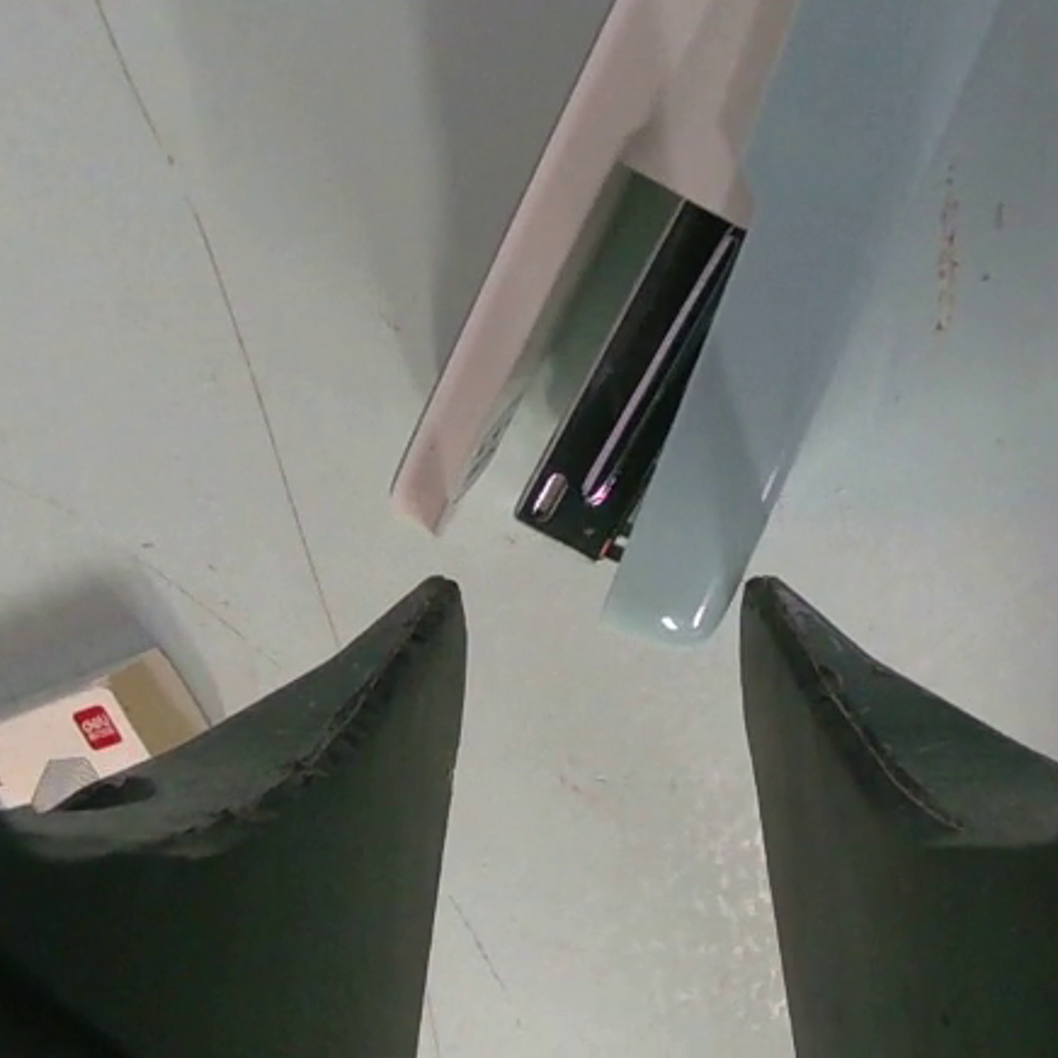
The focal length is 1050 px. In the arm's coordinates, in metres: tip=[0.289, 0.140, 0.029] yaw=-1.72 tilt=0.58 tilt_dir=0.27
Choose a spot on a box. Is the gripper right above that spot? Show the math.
Box: at (127, 717)
Where the gripper would land: (638, 534)
Error right in the image ~ -0.093 m
Error up in the image ~ -0.039 m
Image right, in the arm's axes = (cos(yaw), sin(yaw)) = (cos(-1.72), sin(-1.72)) = (-0.149, -0.989)
Image up, in the arm's axes = (-sin(yaw), cos(yaw)) = (0.989, -0.149)
Move = error right * image right + error up * image up = -0.093 * (-0.149, -0.989) + (-0.039) * (0.989, -0.149) = (-0.025, 0.098) m
Target = tip + move = (0.289, 0.140) + (-0.025, 0.098) = (0.264, 0.238) m
Length of the move = sqrt((-0.025)**2 + 0.098**2) = 0.101 m
Lined up (within 0.02 m)? 0.101 >= 0.02, so no
